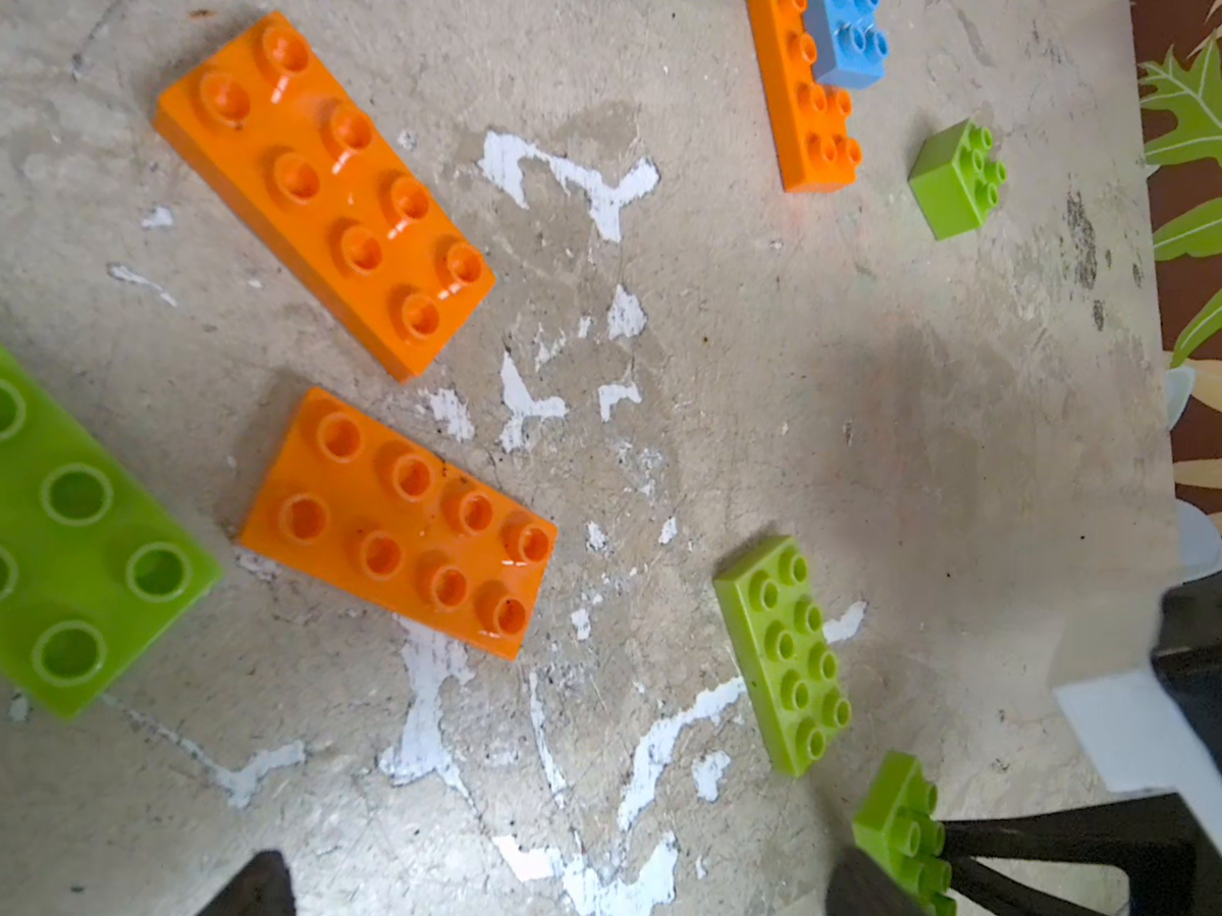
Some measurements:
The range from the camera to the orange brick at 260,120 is 5.1 inches.
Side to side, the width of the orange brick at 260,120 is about 1.3 inches.
